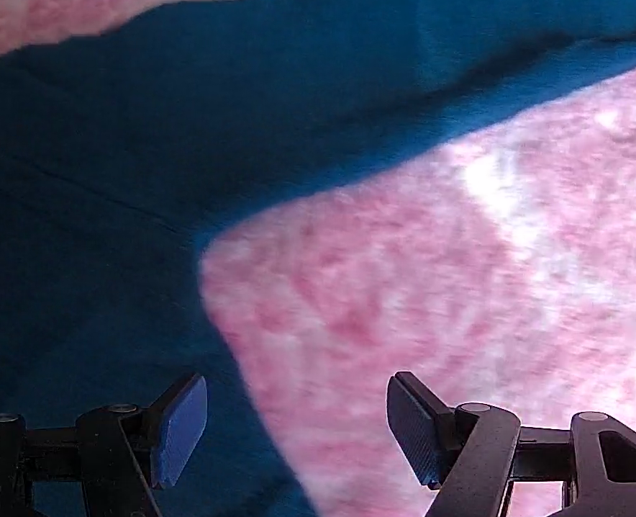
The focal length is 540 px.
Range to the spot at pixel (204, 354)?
About 8.8 inches.
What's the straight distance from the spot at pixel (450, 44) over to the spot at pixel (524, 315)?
About 6.4 inches.
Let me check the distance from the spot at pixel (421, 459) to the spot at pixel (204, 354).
About 5.4 inches.
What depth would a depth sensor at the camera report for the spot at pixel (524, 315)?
About 9.0 inches.
